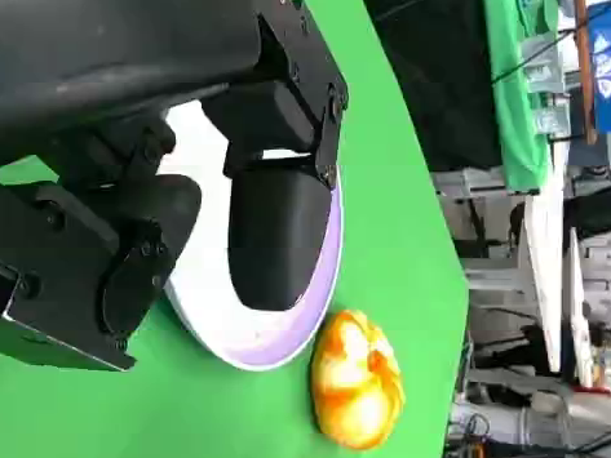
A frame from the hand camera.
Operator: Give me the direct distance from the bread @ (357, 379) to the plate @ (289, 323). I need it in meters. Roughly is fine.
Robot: Around 0.08 meters.
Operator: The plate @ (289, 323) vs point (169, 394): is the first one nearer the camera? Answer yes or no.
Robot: No.
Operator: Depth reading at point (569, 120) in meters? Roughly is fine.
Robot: Around 1.03 meters.
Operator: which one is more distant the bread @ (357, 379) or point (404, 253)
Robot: Point (404, 253).
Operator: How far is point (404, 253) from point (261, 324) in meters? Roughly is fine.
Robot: Around 0.29 meters.
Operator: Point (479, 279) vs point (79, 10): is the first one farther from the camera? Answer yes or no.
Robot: Yes.
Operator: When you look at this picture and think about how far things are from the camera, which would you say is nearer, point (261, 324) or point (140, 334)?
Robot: Point (140, 334).
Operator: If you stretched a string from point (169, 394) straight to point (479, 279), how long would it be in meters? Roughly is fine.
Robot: Around 1.32 meters.
